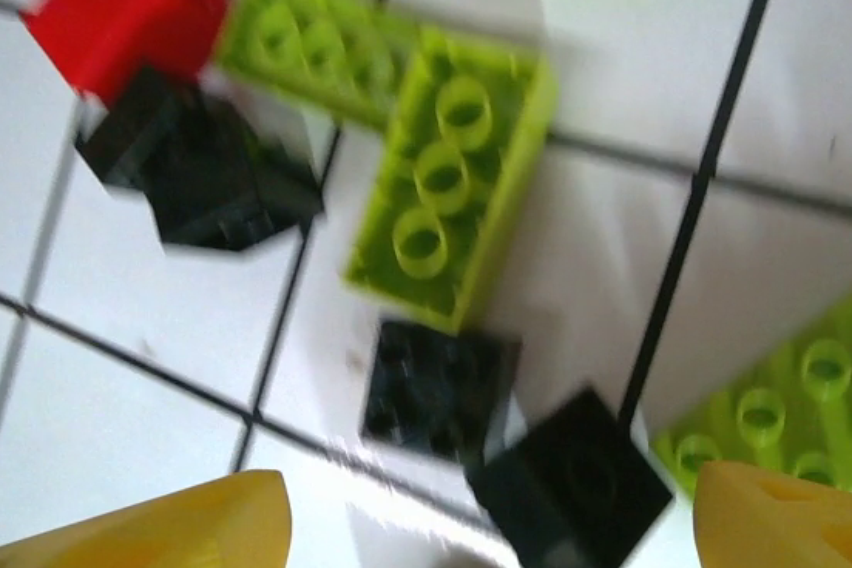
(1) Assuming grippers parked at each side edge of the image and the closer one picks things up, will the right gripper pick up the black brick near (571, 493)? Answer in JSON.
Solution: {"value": "yes"}
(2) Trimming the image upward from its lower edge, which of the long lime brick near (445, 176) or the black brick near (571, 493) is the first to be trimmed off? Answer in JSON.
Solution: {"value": "the black brick"}
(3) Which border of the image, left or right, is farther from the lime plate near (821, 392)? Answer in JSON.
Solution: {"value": "left"}
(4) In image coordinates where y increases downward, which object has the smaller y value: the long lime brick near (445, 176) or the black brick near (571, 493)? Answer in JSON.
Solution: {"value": "the long lime brick"}
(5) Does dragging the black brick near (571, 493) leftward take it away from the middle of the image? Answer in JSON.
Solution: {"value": "no"}
